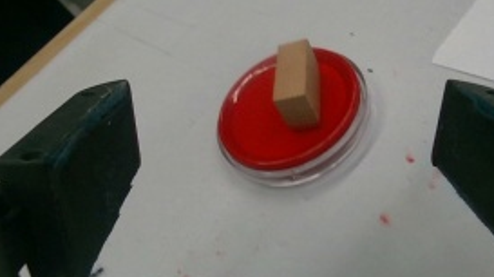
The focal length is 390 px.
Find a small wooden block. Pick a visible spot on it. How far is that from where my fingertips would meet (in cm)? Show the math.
Where the fingertips would meet: at (283, 111), depth: about 10.8 cm
Small wooden block: at (295, 82), depth: about 17.1 cm
Forward = object depth - fingertip depth = 17.1 - 10.8 = 6.3 cm
Right of the fingertips: about 0.8 cm
Down from the fingertips: about -1.6 cm
Total distance = sqrt(forward^2 + right^2 + down^2) = sqrt(6.3^2 + 0.8^2 + (-1.6)^2) = 6.5 cm
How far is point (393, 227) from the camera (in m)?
0.16
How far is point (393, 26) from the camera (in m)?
0.22
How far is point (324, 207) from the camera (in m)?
0.17
